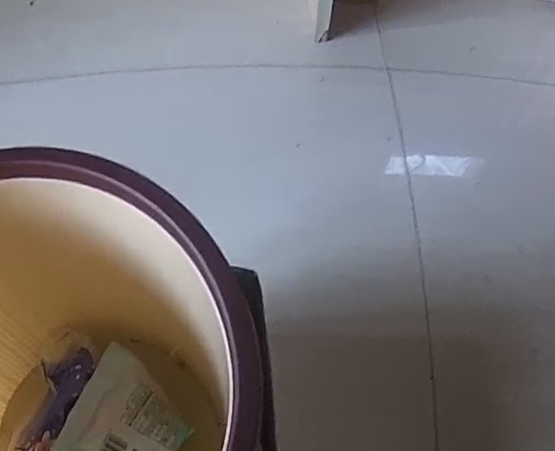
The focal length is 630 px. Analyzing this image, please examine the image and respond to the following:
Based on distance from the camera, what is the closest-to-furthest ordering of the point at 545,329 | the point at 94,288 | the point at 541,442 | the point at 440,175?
the point at 94,288 → the point at 541,442 → the point at 545,329 → the point at 440,175

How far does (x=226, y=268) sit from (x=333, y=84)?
2.387ft

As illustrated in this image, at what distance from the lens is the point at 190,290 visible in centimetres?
30.2

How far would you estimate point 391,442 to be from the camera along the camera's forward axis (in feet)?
2.377

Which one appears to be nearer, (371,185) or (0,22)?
(371,185)

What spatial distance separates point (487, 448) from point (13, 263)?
0.616m

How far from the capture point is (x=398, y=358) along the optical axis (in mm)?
773

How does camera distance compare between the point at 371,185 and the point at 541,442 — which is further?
the point at 371,185

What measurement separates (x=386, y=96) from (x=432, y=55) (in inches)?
5.14

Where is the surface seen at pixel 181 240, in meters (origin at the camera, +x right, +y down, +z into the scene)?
(-0.043, 0.007, 0.283)

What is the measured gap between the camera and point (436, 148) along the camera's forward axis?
913 millimetres

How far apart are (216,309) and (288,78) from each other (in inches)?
28.68

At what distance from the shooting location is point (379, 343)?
0.779 m

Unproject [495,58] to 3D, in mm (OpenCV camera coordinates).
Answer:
(371, -291, 1002)

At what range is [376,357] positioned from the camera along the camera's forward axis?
771 mm

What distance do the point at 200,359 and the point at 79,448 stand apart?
0.116 meters

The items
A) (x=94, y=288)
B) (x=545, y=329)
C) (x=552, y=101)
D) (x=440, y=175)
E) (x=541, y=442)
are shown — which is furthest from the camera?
(x=552, y=101)

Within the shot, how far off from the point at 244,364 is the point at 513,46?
95.3 cm

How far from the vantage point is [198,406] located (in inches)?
17.69

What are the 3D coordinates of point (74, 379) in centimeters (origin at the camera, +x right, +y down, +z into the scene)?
(-15.4, 11.5, 45.0)

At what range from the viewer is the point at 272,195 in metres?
0.862

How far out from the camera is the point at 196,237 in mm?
277
